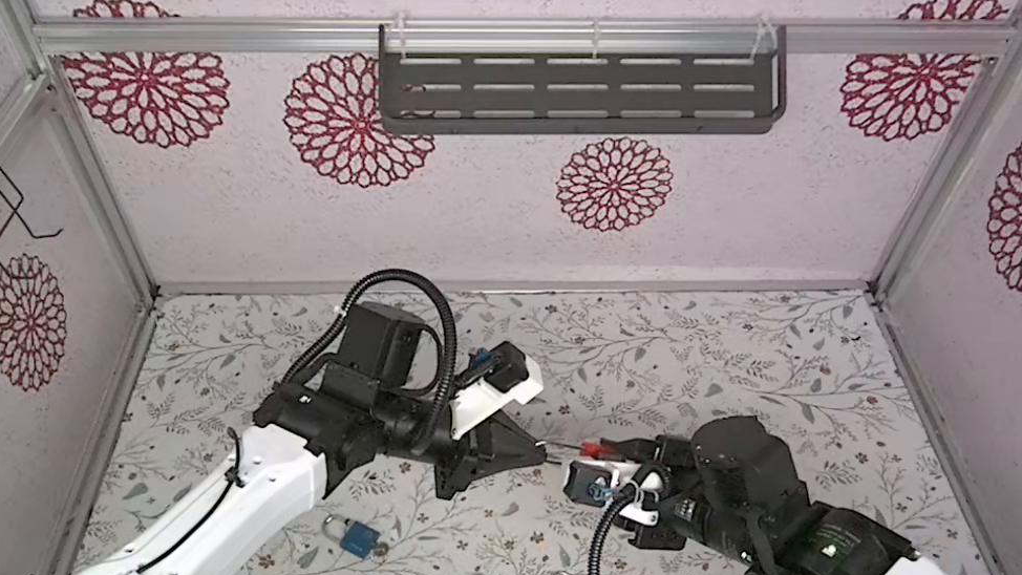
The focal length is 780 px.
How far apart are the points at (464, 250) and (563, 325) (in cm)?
20.0
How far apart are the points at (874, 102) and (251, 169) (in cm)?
85.7
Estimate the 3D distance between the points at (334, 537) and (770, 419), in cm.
61.3
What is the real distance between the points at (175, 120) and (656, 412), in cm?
76.4
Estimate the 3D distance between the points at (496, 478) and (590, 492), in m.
0.394
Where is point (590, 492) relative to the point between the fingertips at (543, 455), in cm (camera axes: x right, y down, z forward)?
3.0, 1.7, -10.9
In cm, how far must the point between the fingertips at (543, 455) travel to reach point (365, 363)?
21.0
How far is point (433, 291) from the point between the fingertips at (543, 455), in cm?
21.4
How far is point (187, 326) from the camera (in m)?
1.188
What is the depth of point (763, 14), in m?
0.935
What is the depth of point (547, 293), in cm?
124.9
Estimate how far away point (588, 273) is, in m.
1.273
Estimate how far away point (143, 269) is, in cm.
122.2
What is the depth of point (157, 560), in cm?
47.1
